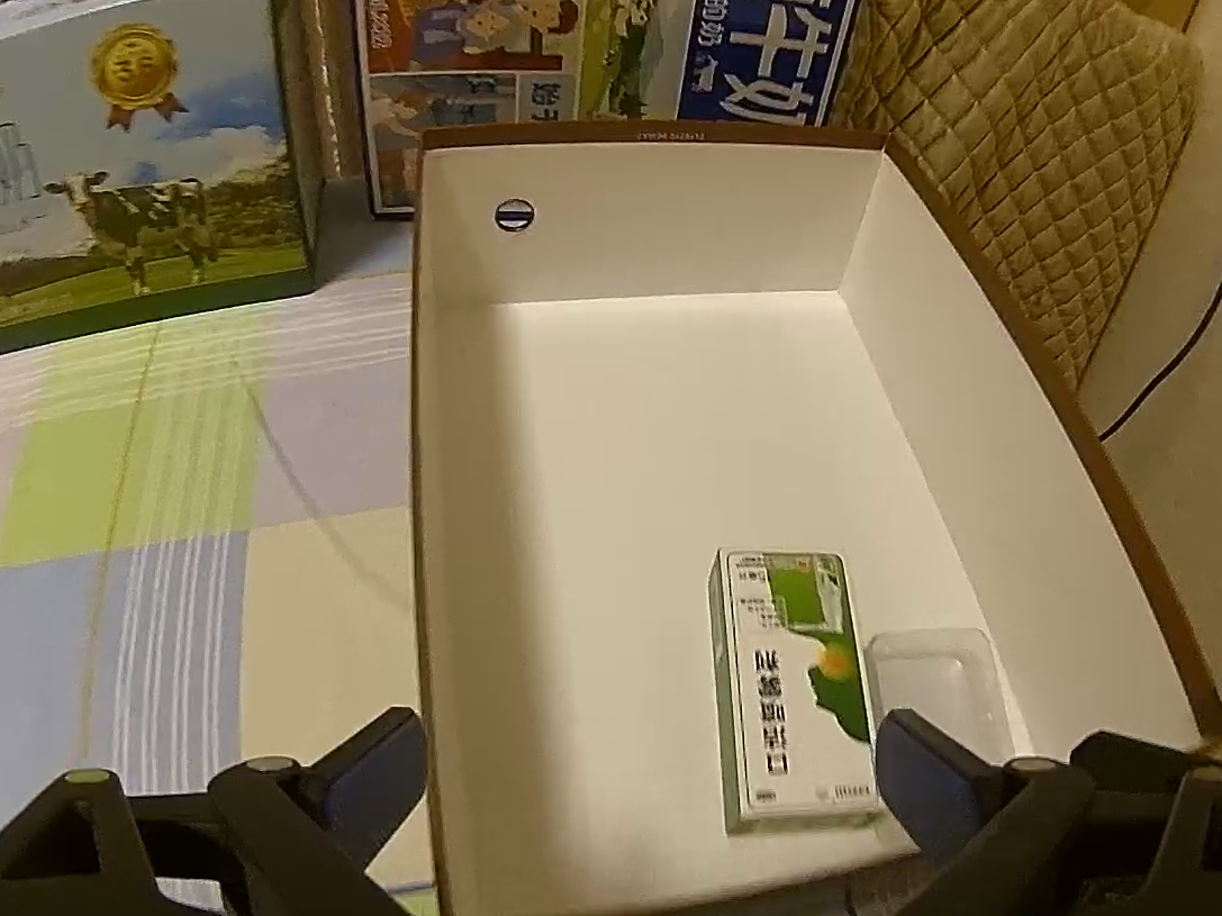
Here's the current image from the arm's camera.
Input: Is the pixel column number of the cow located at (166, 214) higher than that of the image's centre column?
Output: No.
Input: Does a leftward nudge carry the cow toward the centre or away from the centre of the image?
Output: Away from the centre.
